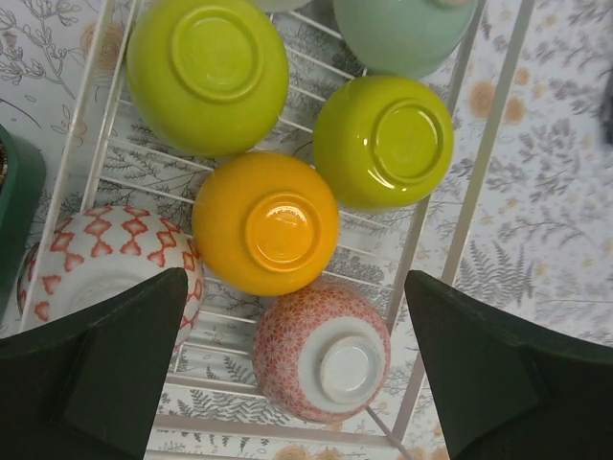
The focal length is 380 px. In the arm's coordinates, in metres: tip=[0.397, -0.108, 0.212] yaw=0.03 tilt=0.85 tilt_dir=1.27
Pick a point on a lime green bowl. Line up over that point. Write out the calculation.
Lime green bowl: at (207, 71)
Where the gripper would land: (248, 251)
Error right in the picture ≈ -0.023 m
Error up in the picture ≈ 0.105 m
Picture right, in the arm's axes = (cos(yaw), sin(yaw)) = (cos(0.03), sin(0.03)) = (1.000, 0.030)
Picture up, in the arm's axes = (-sin(yaw), cos(yaw)) = (-0.030, 1.000)
Move = error right × picture right + error up × picture up = -0.023 × (1.000, 0.030) + 0.105 × (-0.030, 1.000) = (-0.026, 0.104) m
Target = tip + move = (0.397, -0.108) + (-0.026, 0.104) = (0.371, -0.004) m
Distance to move = √((-0.026)² + 0.104²) = 0.107 m
Lined up before moving (within 0.02 m)? 0.107 ≥ 0.02, so no
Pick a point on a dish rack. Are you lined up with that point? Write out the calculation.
Dish rack: at (109, 182)
Where the gripper would land: (248, 251)
Error right in the picture ≈ -0.089 m
Error up in the picture ≈ 0.046 m
Picture right, in the arm's axes = (cos(yaw), sin(yaw)) = (cos(0.03), sin(0.03)) = (1.000, 0.030)
Picture up, in the arm's axes = (-sin(yaw), cos(yaw)) = (-0.030, 1.000)
Move = error right × picture right + error up × picture up = -0.089 × (1.000, 0.030) + 0.046 × (-0.030, 1.000) = (-0.090, 0.043) m
Target = tip + move = (0.397, -0.108) + (-0.090, 0.043) = (0.307, -0.065) m
Distance to move = √((-0.090)² + 0.043²) = 0.100 m
Lined up (within 0.02 m)? 0.100 ≥ 0.02, so no
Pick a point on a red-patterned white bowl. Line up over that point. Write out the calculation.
Red-patterned white bowl: at (322, 339)
Where the gripper would land: (248, 251)
Error right in the picture ≈ 0.052 m
Error up in the picture ≈ -0.064 m
Picture right, in the arm's axes = (cos(yaw), sin(yaw)) = (cos(0.03), sin(0.03)) = (1.000, 0.030)
Picture up, in the arm's axes = (-sin(yaw), cos(yaw)) = (-0.030, 1.000)
Move = error right × picture right + error up × picture up = 0.052 × (1.000, 0.030) + (-0.064) × (-0.030, 1.000) = (0.054, -0.062) m
Target = tip + move = (0.397, -0.108) + (0.054, -0.062) = (0.451, -0.170) m
Distance to move = √(0.054² + (-0.062)²) = 0.082 m
Lined up before moving (within 0.02 m)? 0.082 ≥ 0.02, so no
